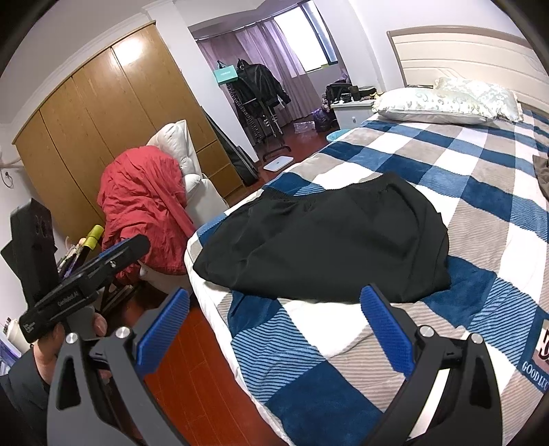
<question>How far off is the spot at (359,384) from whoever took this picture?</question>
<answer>~23.2 centimetres</answer>
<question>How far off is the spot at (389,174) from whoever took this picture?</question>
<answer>~51.6 centimetres</answer>
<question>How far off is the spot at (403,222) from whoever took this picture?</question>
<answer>~40.1 centimetres</answer>
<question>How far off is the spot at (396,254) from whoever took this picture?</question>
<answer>~36.6 centimetres</answer>
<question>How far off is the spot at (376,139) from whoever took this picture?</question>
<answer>~83.7 centimetres</answer>
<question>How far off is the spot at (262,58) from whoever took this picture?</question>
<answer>~318.7 centimetres</answer>
